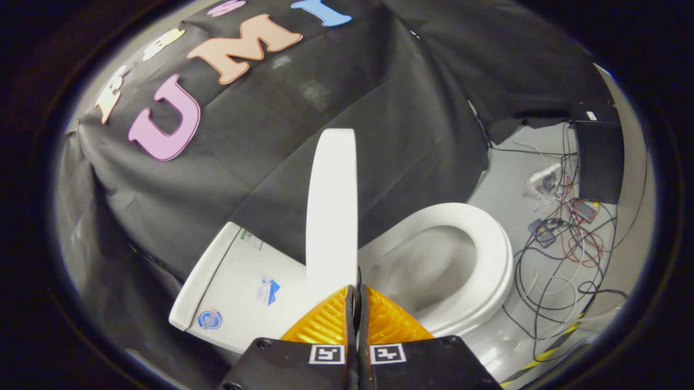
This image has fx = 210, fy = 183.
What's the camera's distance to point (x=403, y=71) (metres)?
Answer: About 0.771 metres.
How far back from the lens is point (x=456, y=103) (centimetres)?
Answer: About 85.4 centimetres.
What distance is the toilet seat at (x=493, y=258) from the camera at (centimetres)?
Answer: About 26.4 centimetres.
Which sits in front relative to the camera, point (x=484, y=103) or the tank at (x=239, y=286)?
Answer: The tank at (x=239, y=286).
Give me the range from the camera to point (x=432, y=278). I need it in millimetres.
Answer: About 463 millimetres.
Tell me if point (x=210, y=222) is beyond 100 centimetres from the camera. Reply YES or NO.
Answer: NO.
